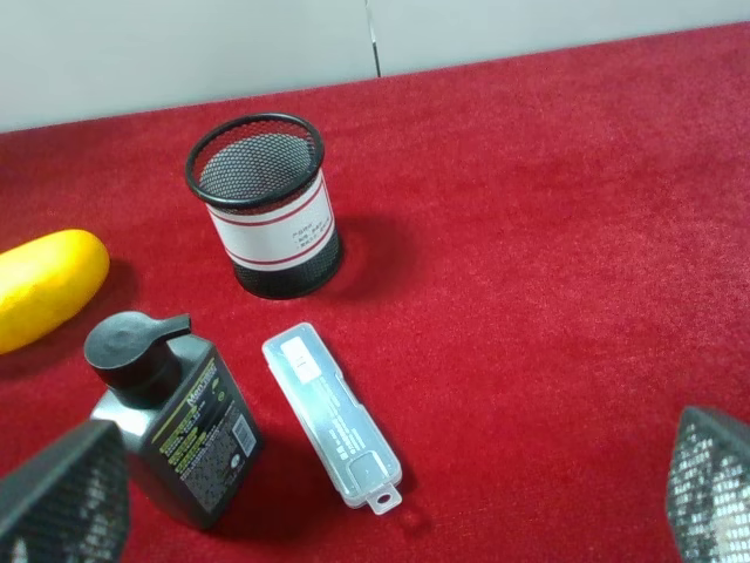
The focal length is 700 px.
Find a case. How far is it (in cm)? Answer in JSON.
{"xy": [331, 413], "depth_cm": 40.8}
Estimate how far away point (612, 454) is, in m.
0.382
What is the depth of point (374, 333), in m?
0.463
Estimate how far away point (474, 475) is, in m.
0.385
